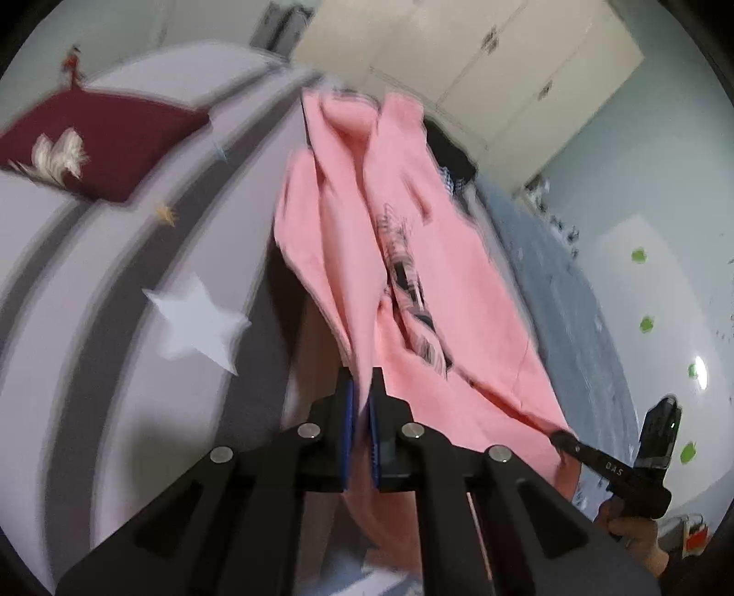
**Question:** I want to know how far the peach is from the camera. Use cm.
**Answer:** not in frame

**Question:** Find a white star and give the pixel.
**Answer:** column 197, row 321

